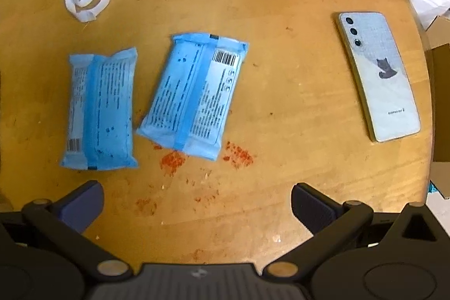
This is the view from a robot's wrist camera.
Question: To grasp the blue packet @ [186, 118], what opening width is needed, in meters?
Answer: roughly 0.071 meters

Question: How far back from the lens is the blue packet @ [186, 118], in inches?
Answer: roughly 10.7 inches

